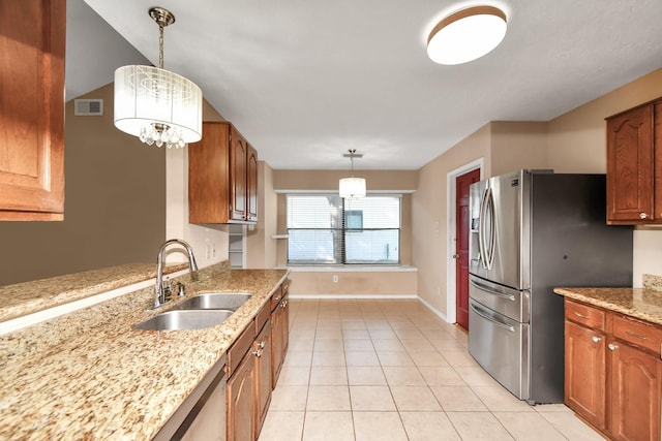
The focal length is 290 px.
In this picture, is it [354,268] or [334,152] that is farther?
[354,268]

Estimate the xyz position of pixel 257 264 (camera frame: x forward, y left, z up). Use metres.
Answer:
(4.92, 1.27, -0.77)

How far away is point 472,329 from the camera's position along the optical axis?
297 cm

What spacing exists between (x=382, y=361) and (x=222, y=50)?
10.0 feet

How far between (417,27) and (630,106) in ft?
6.60

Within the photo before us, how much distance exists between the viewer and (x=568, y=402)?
2131mm

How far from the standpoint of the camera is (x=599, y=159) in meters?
2.52

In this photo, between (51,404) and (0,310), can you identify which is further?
(0,310)

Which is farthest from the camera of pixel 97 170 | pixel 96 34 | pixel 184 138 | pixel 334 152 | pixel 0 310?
pixel 334 152

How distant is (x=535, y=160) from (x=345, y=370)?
2.97 meters

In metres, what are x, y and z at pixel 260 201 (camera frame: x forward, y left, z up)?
(4.94, 1.23, 0.32)

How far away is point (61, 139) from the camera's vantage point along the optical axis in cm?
94

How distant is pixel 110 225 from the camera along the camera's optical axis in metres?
2.66

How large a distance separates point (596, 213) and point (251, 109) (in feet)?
10.2

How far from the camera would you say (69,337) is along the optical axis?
125cm

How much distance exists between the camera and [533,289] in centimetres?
226

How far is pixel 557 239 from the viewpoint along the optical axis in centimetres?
225

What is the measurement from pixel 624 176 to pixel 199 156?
126 inches

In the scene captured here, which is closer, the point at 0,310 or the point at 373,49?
the point at 0,310

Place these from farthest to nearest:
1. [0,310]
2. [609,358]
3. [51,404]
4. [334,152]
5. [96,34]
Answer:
[334,152] > [96,34] > [609,358] > [0,310] > [51,404]

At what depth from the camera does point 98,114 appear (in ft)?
9.09

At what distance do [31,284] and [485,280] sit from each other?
3242 millimetres

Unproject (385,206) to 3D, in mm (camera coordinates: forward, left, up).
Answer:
(6031, -1147, 306)
